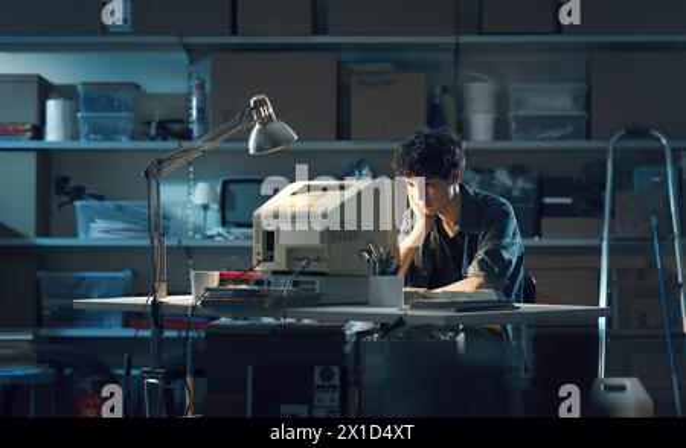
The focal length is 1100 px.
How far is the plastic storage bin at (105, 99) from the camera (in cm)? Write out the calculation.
Opposite edges: (77, 90), (140, 90)
Physical size ≈ 27.3 cm
Size in the image = 140 - 77 = 63 px
Distance from the camera = focal length * physical size / size in the image = 1100 * 27.3 / 63 = 476.7 cm
